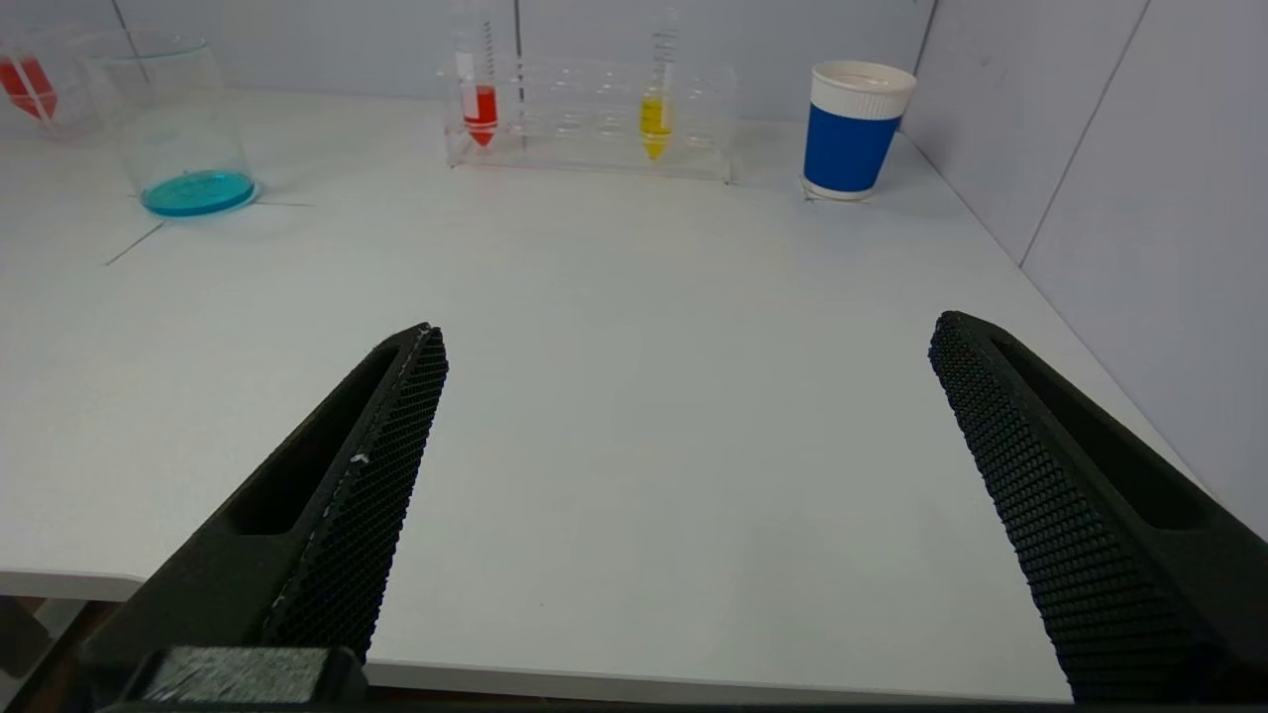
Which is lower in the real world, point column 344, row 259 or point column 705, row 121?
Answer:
point column 344, row 259
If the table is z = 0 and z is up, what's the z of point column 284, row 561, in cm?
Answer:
14.7
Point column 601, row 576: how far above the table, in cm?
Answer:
0.0
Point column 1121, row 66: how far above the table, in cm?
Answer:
13.0
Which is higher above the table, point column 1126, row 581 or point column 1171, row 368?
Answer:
point column 1126, row 581
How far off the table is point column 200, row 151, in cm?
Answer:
4.3
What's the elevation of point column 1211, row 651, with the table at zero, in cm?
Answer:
15.1
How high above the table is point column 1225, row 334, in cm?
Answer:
5.6
